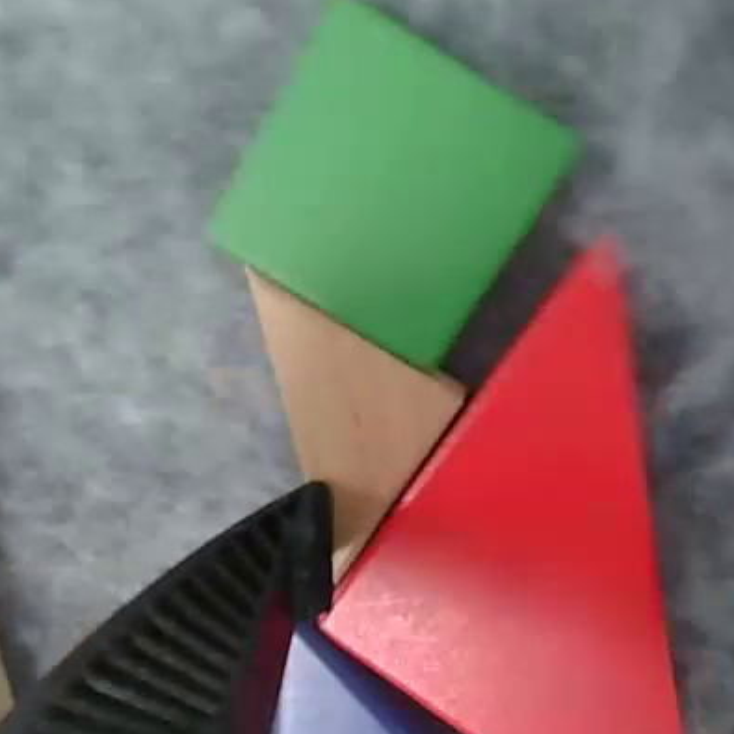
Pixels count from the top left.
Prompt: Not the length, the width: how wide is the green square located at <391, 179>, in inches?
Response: 1.4 inches

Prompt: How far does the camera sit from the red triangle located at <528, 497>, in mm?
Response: 111 millimeters

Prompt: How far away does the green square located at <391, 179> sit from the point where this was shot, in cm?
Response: 10.6 centimeters

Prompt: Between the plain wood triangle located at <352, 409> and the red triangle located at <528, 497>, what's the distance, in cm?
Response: 2.7 centimeters

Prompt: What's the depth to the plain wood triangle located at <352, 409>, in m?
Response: 0.118 meters

